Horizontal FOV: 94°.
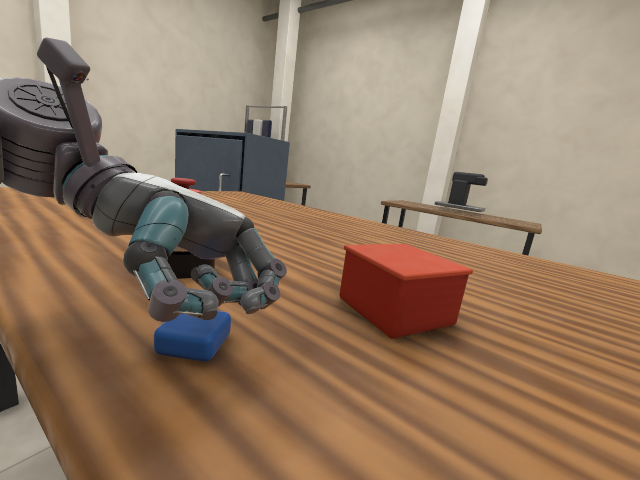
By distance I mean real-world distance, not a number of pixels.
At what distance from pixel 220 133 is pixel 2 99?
250.3 cm

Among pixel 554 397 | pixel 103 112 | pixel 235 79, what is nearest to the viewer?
pixel 554 397

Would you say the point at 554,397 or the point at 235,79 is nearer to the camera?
the point at 554,397

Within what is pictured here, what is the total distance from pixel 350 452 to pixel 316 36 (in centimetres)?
724.5

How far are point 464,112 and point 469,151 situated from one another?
2.011 ft

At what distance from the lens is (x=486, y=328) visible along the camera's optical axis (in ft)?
1.456

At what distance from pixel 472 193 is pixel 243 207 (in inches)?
175.73

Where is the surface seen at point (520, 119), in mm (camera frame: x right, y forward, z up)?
(2866, 4258, 1722)

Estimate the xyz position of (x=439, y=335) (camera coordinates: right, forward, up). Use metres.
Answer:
(0.163, 0.405, -0.130)

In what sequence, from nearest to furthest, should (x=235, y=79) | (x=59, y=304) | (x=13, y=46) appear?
1. (x=59, y=304)
2. (x=13, y=46)
3. (x=235, y=79)

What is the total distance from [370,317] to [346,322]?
3.3 cm

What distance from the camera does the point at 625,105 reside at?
3.638m

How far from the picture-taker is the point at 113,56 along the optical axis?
13.885 feet

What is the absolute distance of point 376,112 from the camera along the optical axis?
549.9 cm

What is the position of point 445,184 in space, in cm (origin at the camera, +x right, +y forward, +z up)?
(188.9, 448.3, 83.5)

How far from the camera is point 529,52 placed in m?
4.113

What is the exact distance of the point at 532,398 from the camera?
0.995 ft

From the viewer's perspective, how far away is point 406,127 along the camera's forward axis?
521.1 centimetres

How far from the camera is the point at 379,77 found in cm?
539.0

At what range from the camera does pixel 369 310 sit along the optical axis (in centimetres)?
40.9

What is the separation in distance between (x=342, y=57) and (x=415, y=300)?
6502 mm

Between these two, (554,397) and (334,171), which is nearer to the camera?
(554,397)

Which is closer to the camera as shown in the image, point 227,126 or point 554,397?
point 554,397
